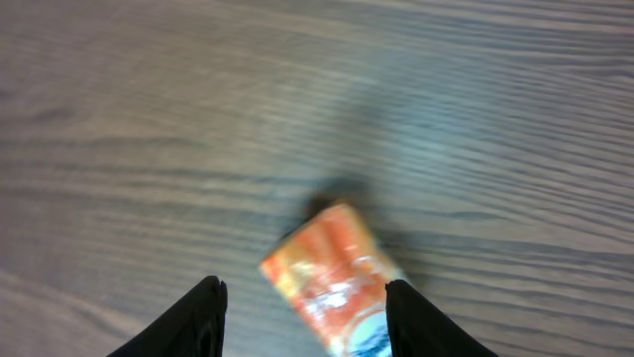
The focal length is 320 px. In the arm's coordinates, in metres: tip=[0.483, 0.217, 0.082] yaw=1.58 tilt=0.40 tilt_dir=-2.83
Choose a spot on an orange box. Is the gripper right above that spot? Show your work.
Orange box: pixel (329, 269)
Going straight down, the gripper lands at: (327, 249)
Offset right in the image ≈ 0.001 m
Offset up in the image ≈ -0.009 m
Image right, in the arm's axes = (cos(yaw), sin(yaw)) = (cos(1.58), sin(1.58)) = (-0.009, 1.000)
Image up, in the arm's axes = (-sin(yaw), cos(yaw)) = (-1.000, -0.009)
Move = offset right × image right + offset up × image up = 0.001 × (-0.009, 1.000) + (-0.009) × (-1.000, -0.009) = (0.009, 0.001) m
New position = tip + move = (0.483, 0.217) + (0.009, 0.001) = (0.492, 0.218) m
Length of the move = √(0.009² + 0.001²) = 0.009 m
Lined up (within 0.02 m)? 0.009 < 0.02, so yes
